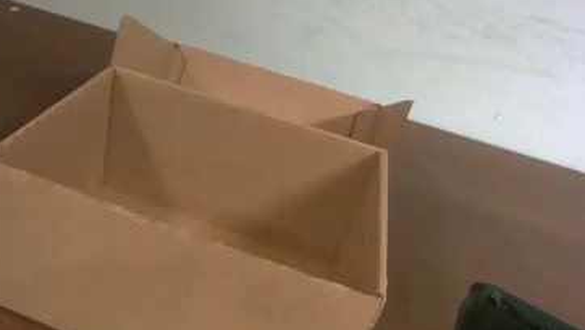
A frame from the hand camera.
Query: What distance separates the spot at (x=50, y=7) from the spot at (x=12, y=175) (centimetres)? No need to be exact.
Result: 52
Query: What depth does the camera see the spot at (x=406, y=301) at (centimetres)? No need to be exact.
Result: 38
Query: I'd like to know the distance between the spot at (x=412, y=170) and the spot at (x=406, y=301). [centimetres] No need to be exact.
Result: 19
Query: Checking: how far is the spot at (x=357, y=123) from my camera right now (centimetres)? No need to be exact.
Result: 47
